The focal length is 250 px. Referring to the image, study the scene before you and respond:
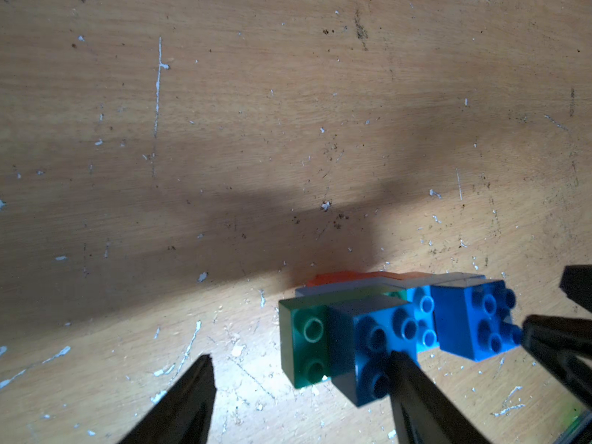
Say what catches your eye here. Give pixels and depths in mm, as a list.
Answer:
- green brick (304, 342): 95 mm

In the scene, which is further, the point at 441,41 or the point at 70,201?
the point at 441,41

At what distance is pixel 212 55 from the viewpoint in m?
0.170

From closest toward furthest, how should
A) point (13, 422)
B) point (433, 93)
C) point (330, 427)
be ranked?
point (13, 422)
point (330, 427)
point (433, 93)

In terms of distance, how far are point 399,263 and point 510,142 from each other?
0.219 meters

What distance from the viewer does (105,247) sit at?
14.2 cm

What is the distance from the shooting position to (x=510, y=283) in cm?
28.5

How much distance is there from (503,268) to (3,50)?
0.436 meters

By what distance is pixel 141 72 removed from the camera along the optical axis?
153 mm

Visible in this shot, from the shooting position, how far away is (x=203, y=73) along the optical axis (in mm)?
167

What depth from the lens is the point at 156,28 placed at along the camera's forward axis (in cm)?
15.8

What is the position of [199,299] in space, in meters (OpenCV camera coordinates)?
(-0.062, 0.047, 0.159)

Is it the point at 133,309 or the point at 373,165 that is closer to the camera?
the point at 133,309

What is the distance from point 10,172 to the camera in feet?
0.420

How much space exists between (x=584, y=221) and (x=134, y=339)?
1.827 feet

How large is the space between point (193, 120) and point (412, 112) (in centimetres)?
19.7

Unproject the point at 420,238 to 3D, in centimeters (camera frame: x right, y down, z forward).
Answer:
(11.8, 1.4, 23.5)

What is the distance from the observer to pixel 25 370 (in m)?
0.126
